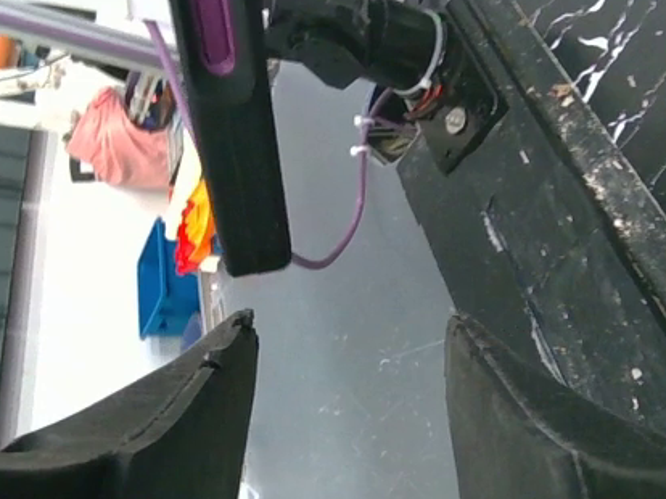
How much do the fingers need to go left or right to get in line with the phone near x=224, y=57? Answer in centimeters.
Just about 1.6 cm left.
